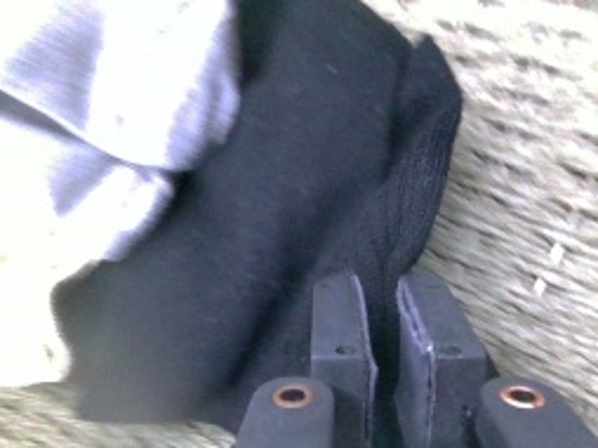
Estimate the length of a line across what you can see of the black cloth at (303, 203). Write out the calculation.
Real size: about 14.0 cm
Edges: (168, 419), (406, 40)
Size in pixels = sqrt((406 - 168)^2 + (419 - 40)^2) = 448 px
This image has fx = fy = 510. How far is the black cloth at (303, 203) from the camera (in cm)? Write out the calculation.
Depth = focal length * real size / size in pixels = 510 * 14.0 / 448 = 15.9 cm
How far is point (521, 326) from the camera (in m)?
0.14
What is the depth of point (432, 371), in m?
0.08
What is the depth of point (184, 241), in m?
0.16
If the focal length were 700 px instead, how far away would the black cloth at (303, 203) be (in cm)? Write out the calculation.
Depth = focal length * real size / size in pixels = 700 * 14.0 / 448 = 21.9 cm
